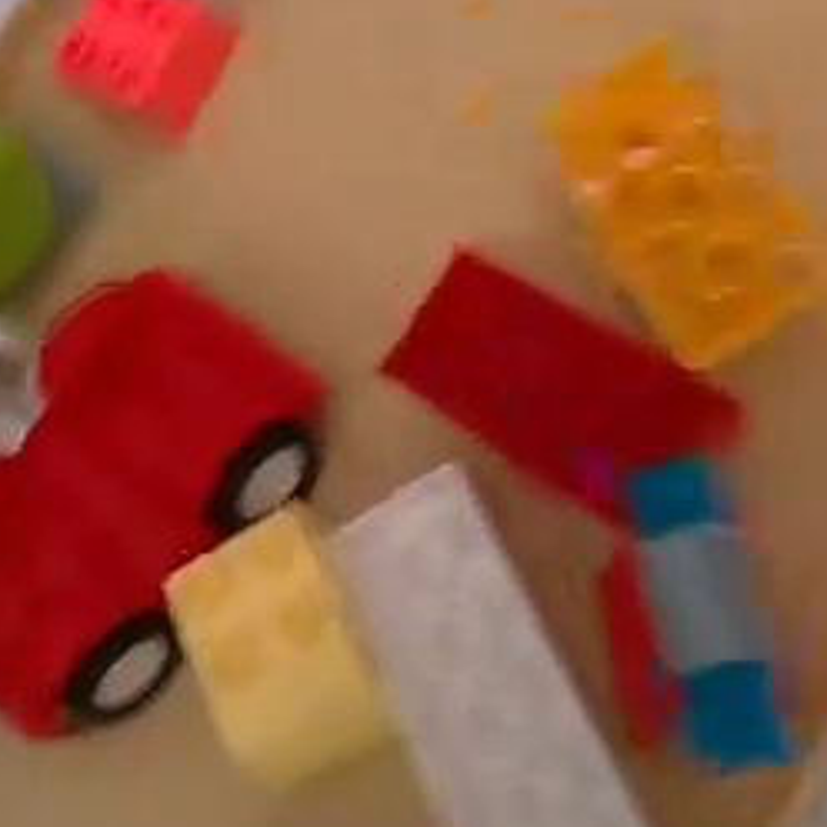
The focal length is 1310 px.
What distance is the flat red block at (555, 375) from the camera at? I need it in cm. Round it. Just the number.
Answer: 25
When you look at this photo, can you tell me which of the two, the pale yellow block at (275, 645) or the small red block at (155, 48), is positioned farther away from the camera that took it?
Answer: small red block
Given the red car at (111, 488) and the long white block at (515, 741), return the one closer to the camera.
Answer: long white block
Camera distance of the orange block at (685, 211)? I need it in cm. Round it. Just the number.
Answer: 25
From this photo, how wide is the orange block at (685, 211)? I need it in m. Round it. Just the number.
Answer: 0.04
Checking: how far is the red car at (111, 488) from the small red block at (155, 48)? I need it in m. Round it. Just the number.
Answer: 0.11
